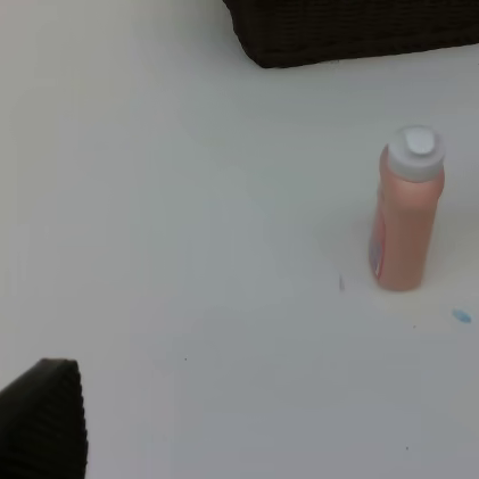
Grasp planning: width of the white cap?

For the white cap, the width is 3 cm.

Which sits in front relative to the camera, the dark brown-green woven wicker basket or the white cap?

Of the white cap and the dark brown-green woven wicker basket, the one nearer the lens is the white cap.

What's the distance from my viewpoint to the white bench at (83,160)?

The white bench appears at a camera distance of 51 cm.

